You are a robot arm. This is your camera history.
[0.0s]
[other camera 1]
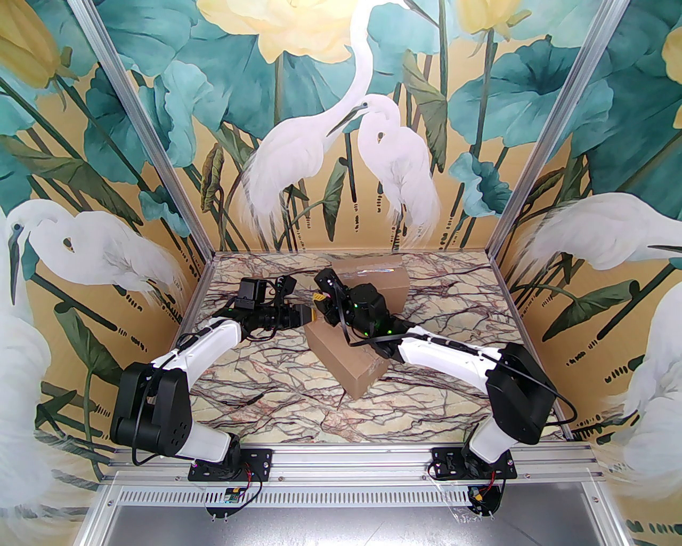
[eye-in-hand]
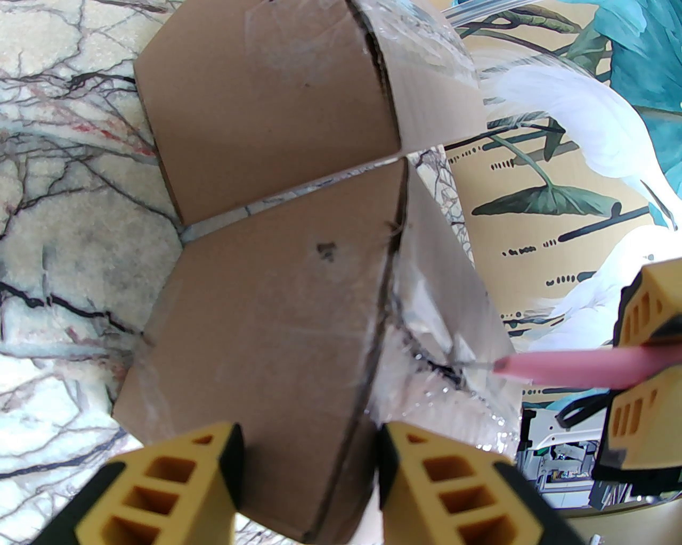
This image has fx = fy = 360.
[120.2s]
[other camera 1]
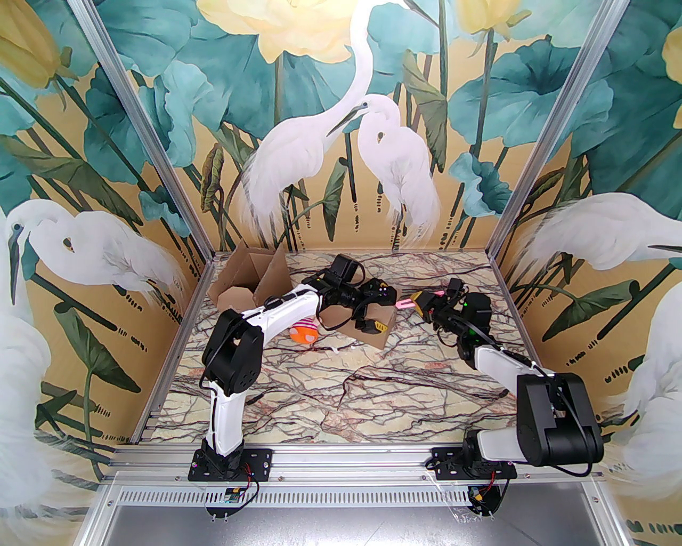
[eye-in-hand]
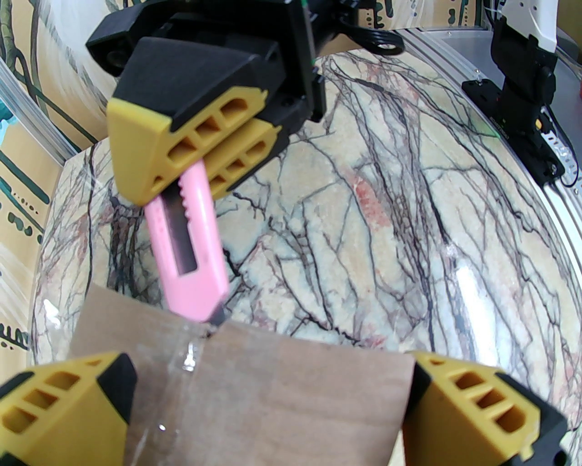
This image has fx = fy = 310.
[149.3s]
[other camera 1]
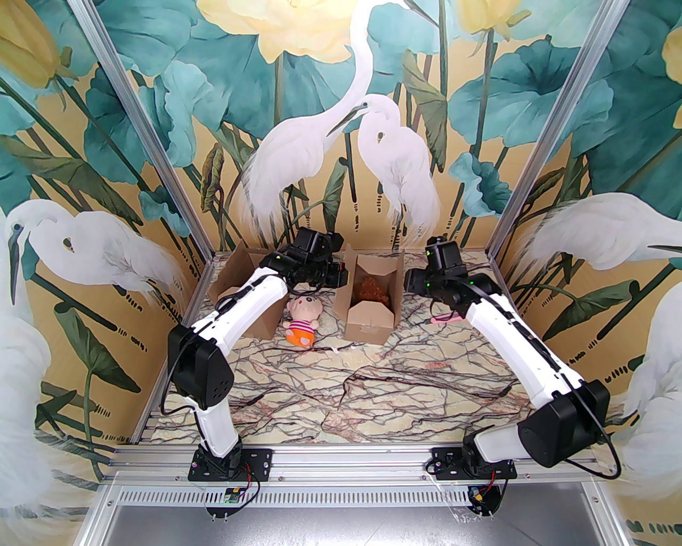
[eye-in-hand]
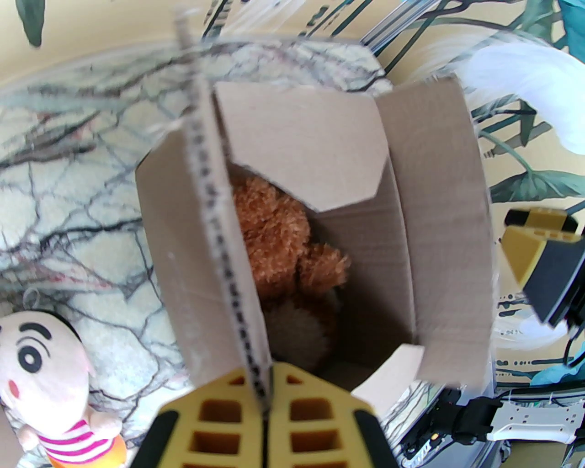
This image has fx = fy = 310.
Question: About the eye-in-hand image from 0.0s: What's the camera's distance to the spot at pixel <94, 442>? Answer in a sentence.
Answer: That's 15.8 cm.

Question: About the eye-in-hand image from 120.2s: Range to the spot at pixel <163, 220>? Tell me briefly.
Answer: 10.9 cm from the camera.

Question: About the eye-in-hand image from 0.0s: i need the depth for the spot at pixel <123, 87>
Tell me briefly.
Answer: 20.4 cm or so.

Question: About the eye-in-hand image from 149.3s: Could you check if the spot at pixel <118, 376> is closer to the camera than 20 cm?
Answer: no

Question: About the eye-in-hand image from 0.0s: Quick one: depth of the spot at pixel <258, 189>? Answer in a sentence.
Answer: Its depth is about 17.6 cm.

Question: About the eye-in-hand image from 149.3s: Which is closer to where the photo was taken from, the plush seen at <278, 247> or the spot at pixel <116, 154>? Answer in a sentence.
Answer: The plush seen at <278, 247> is in front.

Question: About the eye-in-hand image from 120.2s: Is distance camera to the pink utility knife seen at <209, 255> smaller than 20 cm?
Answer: yes

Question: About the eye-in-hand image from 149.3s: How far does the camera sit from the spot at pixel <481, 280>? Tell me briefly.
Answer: Roughly 15.3 cm.

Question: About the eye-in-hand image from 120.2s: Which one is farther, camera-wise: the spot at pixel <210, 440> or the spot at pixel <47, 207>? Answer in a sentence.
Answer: That's the spot at pixel <47, 207>.

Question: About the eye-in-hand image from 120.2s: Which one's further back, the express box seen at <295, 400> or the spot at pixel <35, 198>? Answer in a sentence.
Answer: The more distant is the spot at pixel <35, 198>.

